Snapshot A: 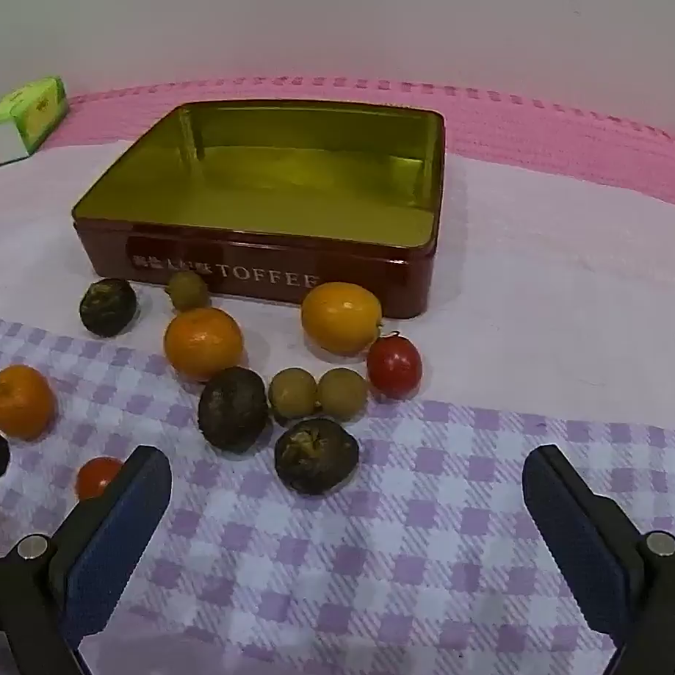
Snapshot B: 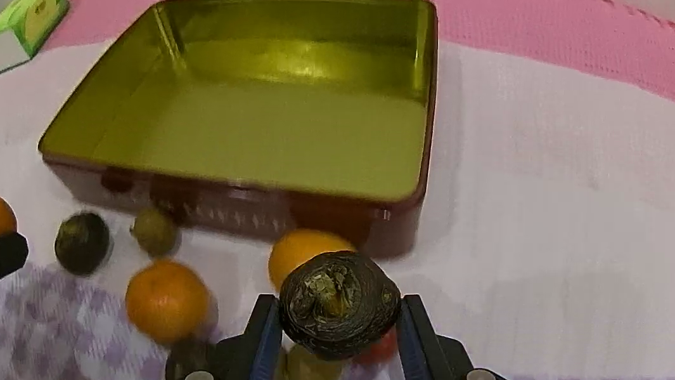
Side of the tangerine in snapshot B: left.
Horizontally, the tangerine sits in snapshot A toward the left.
